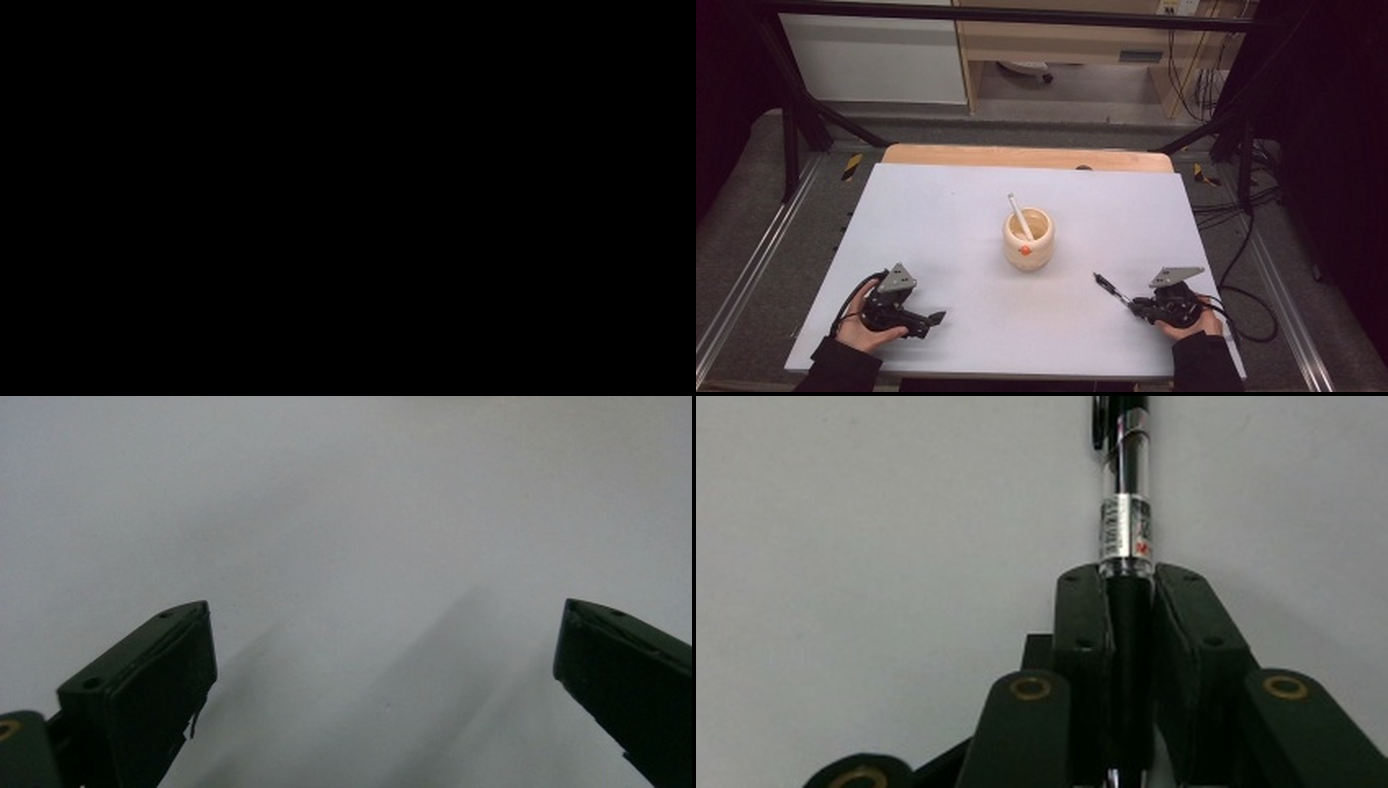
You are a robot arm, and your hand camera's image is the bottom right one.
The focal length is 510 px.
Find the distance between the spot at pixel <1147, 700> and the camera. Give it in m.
0.087 metres
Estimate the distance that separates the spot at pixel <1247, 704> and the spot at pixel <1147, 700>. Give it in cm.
2.4 centimetres
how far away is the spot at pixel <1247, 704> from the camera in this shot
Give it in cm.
6.4 centimetres
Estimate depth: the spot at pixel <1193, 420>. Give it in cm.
12.6 centimetres
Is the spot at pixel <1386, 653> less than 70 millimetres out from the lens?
Nope
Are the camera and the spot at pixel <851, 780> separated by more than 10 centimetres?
Nope
